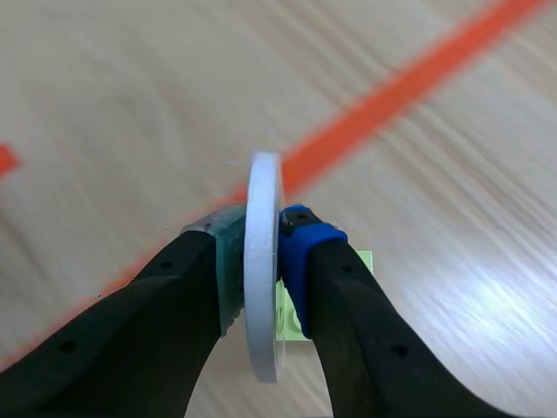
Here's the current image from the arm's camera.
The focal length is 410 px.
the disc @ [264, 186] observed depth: 4.2 inches
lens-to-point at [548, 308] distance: 7.0 inches
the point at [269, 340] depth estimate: 4.0 inches
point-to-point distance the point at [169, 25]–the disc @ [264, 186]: 7.3 inches
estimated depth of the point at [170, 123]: 8.8 inches
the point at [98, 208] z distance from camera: 8.3 inches
